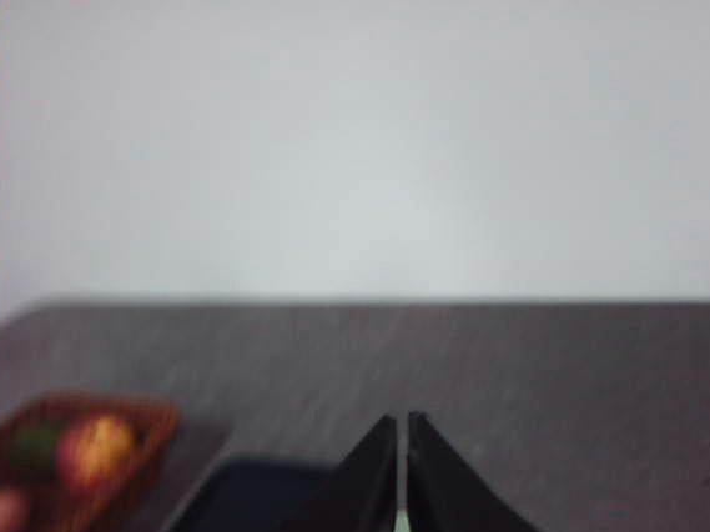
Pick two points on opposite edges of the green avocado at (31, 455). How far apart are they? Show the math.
Actual size ≈ 5.5 cm
Edge pixels: (27, 475), (40, 420)
Size in pixels = √((40 − 27)² + (475 − 420)²) = 57 px
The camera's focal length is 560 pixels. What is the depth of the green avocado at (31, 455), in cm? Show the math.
Depth = focal length × actual size / size in pixels = 560 × 5.5 / 57 = 54.0 cm
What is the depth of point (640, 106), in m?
0.595
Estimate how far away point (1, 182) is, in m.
0.902
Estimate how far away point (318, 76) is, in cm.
67.6
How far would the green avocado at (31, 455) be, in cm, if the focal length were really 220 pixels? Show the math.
Depth = focal length × actual size / size in pixels = 220 × 5.5 / 57 = 21.2 cm
